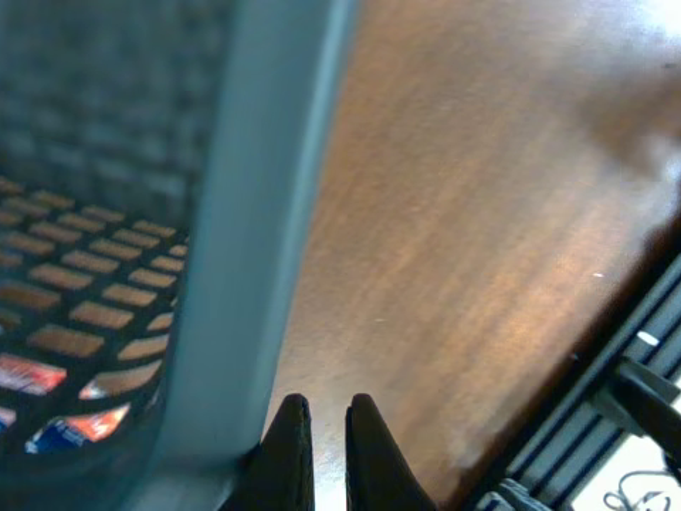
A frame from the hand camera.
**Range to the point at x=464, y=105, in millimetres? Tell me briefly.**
That's 320 millimetres.

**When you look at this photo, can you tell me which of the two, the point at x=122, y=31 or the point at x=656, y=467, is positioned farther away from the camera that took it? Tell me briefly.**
The point at x=656, y=467 is the farther one.

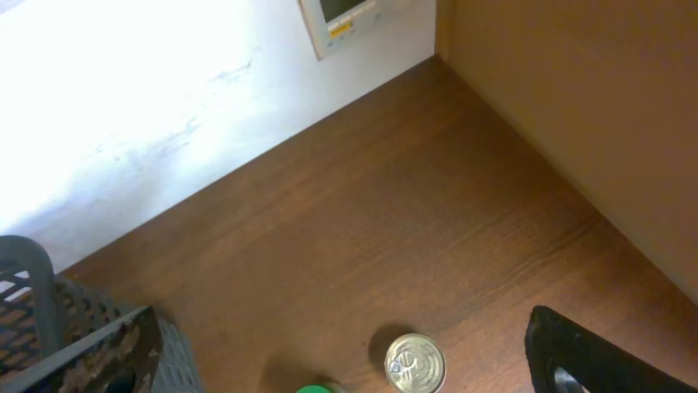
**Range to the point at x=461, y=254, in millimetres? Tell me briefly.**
That's 520 millimetres.

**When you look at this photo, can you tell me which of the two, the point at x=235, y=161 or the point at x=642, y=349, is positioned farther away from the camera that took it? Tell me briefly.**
The point at x=235, y=161 is the farther one.

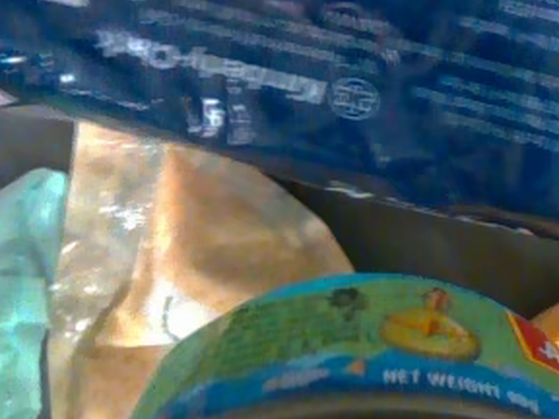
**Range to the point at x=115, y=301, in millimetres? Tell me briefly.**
That's 182 millimetres.

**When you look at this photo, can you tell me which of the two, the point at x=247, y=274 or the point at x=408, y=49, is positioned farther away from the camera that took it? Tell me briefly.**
The point at x=247, y=274 is the farther one.

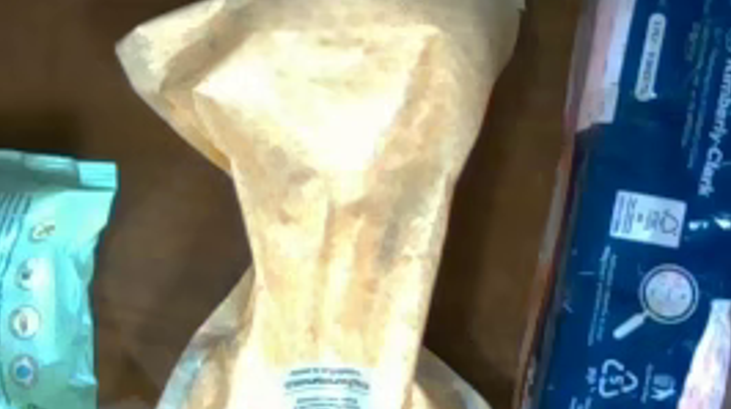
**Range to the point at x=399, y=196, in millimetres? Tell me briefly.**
That's 322 millimetres.

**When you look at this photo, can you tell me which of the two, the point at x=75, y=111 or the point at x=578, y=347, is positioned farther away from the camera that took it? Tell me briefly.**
The point at x=75, y=111 is the farther one.

